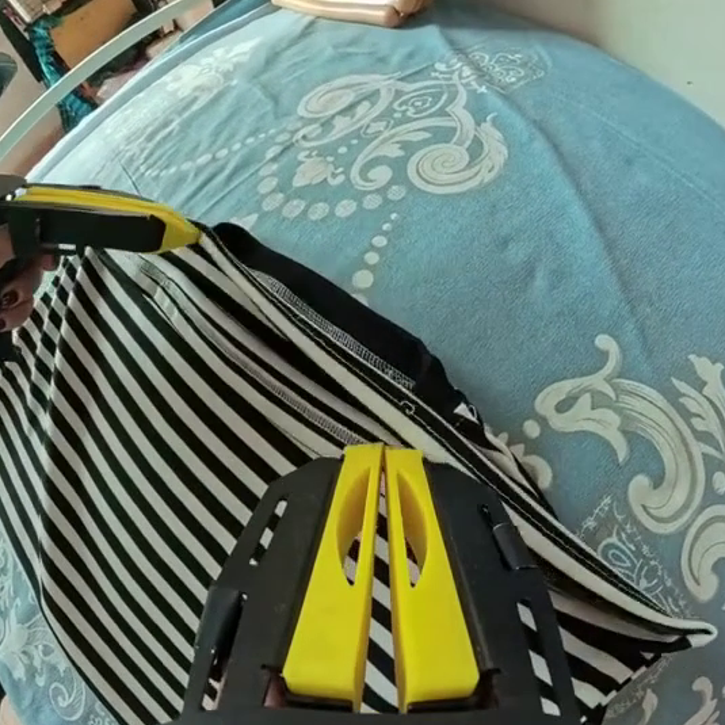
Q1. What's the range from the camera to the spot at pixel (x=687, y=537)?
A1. ~0.181 m.

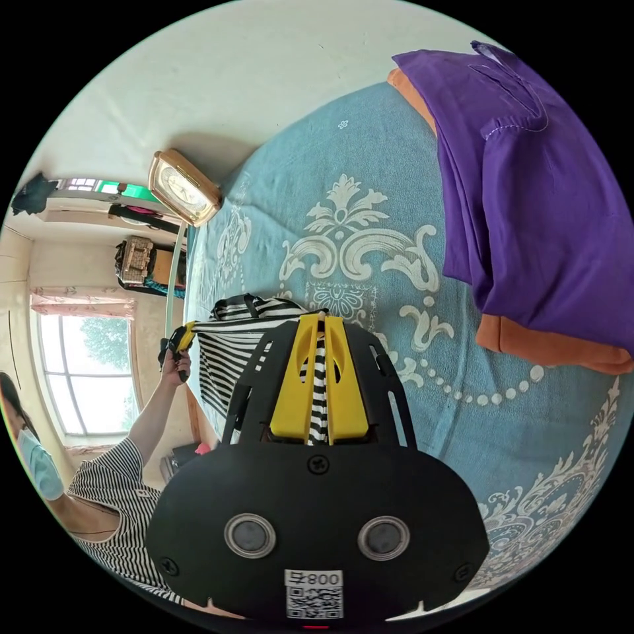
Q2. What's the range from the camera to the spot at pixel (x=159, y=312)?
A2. ~2.600 m.

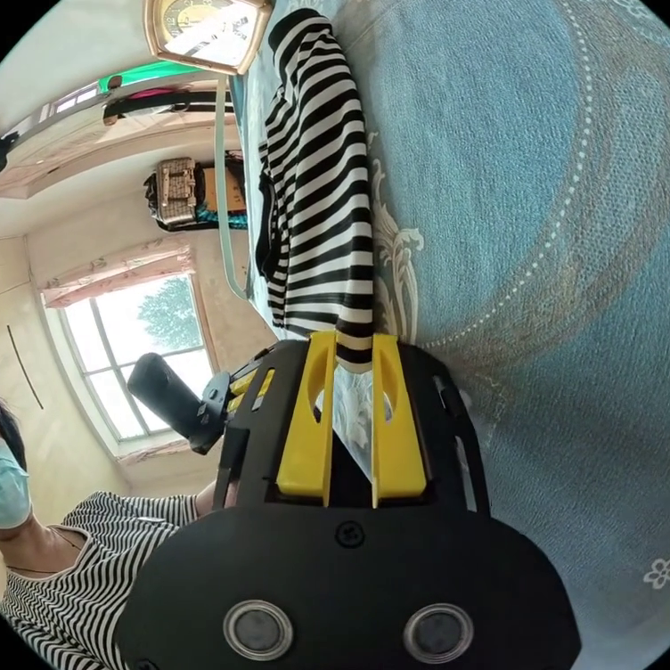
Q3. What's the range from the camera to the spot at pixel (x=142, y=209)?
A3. ~2.344 m.

